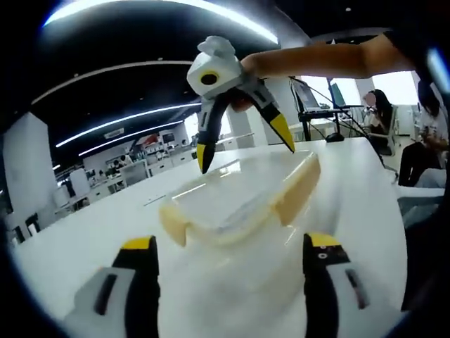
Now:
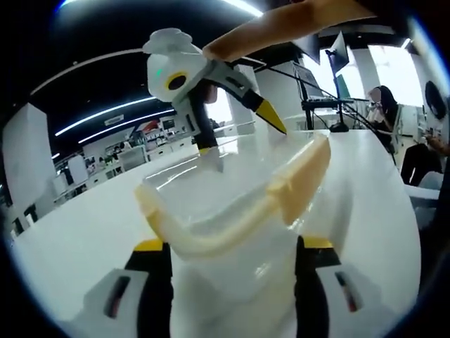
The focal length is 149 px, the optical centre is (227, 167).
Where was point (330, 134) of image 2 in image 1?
[325, 145]
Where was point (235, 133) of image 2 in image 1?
[235, 146]
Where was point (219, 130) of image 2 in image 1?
[219, 143]
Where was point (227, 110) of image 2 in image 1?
[227, 123]
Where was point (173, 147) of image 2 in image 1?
[174, 161]
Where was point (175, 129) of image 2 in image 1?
[175, 142]
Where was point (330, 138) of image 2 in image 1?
[325, 149]
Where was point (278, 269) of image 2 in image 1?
[279, 263]
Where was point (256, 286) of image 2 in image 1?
[263, 278]
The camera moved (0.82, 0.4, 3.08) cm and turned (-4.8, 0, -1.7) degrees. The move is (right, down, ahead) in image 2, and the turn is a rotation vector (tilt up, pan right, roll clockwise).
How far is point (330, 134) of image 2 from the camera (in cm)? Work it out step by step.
Same point in image 1: (325, 145)
Lens distortion: too large to triangulate
Depth ≈ 47.0 cm
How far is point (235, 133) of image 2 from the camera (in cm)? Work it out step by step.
Same point in image 1: (235, 146)
Lens distortion: small
Without the rotation = (235, 146) rotated by (4.8, 0, 1.7) degrees = (236, 133)
Shift in x = 236 − 235 = 1 px, too small to triangulate
Depth ≈ 322.4 cm
